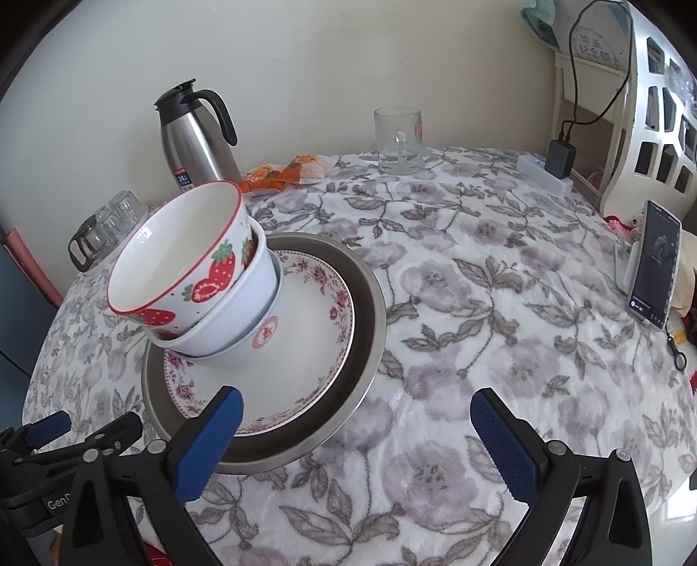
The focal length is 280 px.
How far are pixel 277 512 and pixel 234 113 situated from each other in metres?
0.700

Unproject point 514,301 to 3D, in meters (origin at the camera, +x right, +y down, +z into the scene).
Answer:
(0.174, 0.016, 0.250)

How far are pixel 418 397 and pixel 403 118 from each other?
400 mm

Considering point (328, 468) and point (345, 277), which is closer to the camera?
point (328, 468)

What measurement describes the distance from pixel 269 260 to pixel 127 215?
0.671 meters

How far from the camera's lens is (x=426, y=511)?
0.143m

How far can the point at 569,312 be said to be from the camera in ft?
0.740

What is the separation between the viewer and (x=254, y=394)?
7.87 inches

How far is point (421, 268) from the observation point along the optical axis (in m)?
0.301

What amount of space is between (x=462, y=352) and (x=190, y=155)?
0.528 metres

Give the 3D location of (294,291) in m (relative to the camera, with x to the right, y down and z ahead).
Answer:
(-0.053, 0.008, 0.265)

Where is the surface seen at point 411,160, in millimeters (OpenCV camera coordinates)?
(105, -211, 428)

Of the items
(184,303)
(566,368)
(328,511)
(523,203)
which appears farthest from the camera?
(523,203)

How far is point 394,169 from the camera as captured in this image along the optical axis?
0.451m

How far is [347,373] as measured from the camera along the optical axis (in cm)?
17.4

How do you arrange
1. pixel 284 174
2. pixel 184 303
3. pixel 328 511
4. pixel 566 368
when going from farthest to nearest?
pixel 284 174
pixel 566 368
pixel 328 511
pixel 184 303

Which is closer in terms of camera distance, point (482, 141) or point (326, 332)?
point (326, 332)

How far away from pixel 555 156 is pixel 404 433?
0.493 m

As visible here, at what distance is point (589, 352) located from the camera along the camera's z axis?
0.627 feet

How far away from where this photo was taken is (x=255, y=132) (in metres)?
0.544

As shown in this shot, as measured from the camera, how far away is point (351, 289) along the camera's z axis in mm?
225

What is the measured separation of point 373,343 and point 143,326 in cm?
15.3
